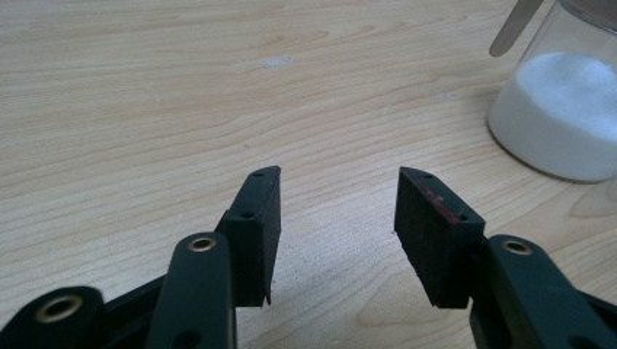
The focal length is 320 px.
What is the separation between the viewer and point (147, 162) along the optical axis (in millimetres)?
161

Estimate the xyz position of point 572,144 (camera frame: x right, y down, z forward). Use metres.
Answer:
(0.138, -0.016, 0.163)

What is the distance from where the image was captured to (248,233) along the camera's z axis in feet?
0.236

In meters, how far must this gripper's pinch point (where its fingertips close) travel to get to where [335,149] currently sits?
0.069

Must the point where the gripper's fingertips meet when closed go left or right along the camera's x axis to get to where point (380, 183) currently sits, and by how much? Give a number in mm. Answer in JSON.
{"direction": "right", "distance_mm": 28}

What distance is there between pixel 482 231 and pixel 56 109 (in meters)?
0.222

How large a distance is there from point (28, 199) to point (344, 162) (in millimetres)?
150

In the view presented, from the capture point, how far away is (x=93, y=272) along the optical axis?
12.1 centimetres

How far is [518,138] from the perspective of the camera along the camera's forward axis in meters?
0.181

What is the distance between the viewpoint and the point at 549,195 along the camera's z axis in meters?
0.169

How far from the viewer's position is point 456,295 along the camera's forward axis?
75mm

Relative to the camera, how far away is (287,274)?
0.419 feet

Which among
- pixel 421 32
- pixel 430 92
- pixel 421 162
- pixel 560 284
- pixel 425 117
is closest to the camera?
pixel 560 284

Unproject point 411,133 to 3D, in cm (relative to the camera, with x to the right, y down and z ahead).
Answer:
(6.3, -2.6, 19.4)

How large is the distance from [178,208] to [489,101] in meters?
0.218

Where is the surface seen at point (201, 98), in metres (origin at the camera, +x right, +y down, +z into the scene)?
(-0.068, -0.049, 0.200)

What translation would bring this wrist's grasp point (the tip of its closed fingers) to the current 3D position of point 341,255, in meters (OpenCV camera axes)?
(0.004, 0.027, 0.022)

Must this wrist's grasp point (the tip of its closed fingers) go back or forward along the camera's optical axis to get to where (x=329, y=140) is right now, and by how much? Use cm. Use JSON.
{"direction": "forward", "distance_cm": 7.0}

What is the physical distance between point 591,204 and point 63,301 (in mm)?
223

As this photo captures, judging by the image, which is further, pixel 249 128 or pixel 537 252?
pixel 249 128

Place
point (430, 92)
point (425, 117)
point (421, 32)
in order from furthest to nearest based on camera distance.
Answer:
point (421, 32) → point (430, 92) → point (425, 117)

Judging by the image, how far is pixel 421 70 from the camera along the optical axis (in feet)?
0.809

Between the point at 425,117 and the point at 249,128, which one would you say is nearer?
the point at 249,128

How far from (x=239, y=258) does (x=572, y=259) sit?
15.4cm

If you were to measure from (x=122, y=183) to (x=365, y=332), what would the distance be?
0.417 ft

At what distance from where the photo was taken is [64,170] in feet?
0.501

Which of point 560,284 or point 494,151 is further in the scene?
point 494,151
